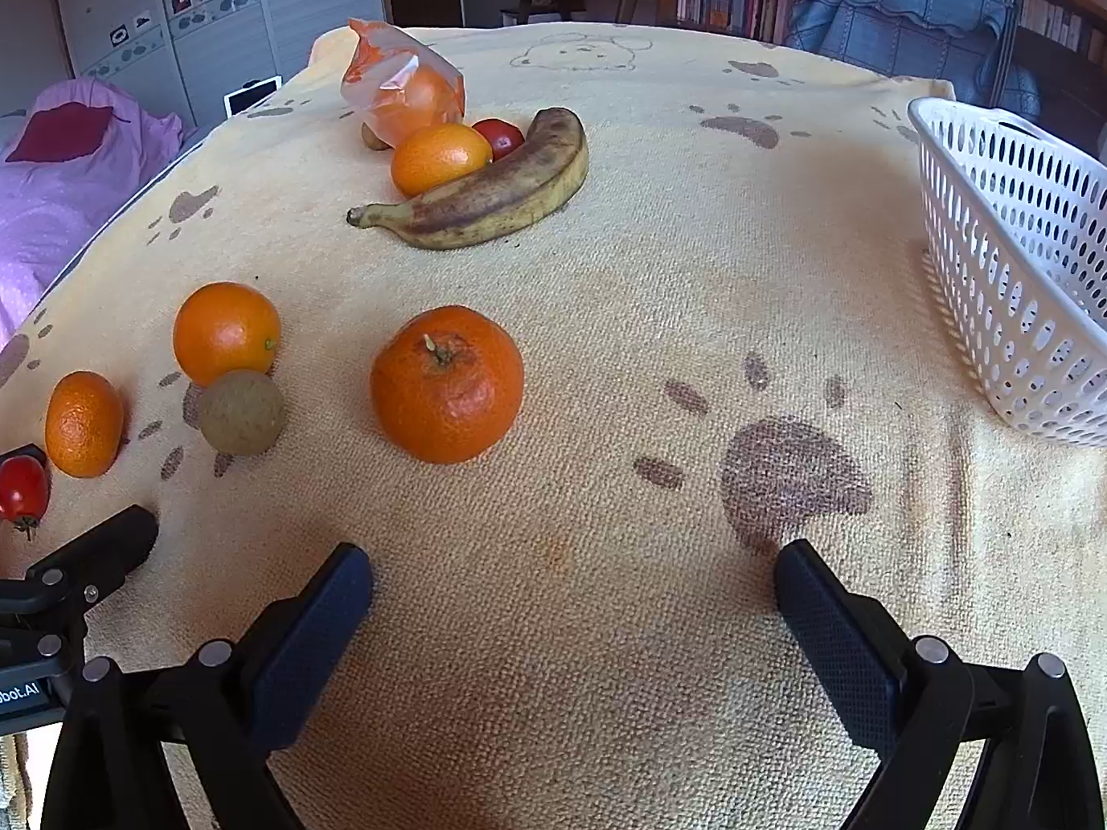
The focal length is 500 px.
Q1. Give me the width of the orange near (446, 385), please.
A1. About 3.9 cm, judging by the image.

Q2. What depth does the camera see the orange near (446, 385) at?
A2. It's 11.0 cm away.

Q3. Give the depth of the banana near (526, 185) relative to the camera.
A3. 17.3 cm from the camera.

